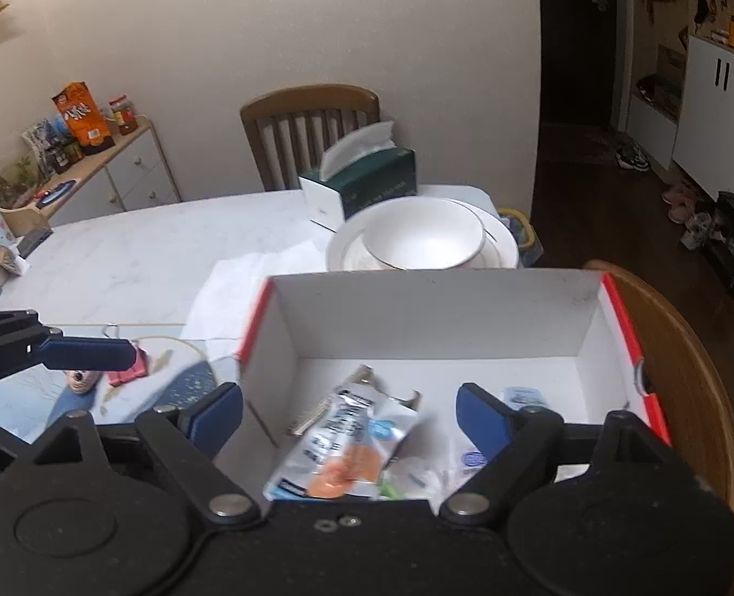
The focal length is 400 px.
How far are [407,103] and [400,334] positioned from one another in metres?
1.008

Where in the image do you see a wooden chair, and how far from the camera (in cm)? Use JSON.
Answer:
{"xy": [309, 125], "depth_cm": 119.7}

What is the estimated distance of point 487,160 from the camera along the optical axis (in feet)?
4.112

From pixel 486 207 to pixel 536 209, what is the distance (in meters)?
1.513

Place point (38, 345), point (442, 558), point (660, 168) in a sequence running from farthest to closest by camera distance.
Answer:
1. point (660, 168)
2. point (38, 345)
3. point (442, 558)

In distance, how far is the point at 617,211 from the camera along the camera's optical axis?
71.11 inches

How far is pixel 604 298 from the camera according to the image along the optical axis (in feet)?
0.930

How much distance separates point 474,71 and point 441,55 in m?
0.111

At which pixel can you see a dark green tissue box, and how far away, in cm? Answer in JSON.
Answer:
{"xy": [371, 185], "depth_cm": 52.3}

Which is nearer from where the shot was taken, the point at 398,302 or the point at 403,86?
the point at 398,302

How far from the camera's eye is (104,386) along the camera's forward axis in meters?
0.398

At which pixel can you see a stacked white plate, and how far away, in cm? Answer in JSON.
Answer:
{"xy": [501, 250], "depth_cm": 41.7}

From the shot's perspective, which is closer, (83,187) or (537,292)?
(537,292)

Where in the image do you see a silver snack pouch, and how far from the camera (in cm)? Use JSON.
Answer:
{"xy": [344, 445], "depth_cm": 26.7}

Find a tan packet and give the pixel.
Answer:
(322, 407)

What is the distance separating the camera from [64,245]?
674mm

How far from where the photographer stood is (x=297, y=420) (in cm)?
34.2

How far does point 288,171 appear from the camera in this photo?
1311 millimetres

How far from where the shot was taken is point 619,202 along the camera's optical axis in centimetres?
186.4

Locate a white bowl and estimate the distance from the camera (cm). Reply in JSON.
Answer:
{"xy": [422, 239], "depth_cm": 41.4}

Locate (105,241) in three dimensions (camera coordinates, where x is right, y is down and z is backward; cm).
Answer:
(-49.7, -10.8, -64.9)

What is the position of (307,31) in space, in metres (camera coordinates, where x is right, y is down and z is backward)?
(-0.168, -0.785, -0.990)

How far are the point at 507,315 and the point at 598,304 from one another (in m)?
0.081
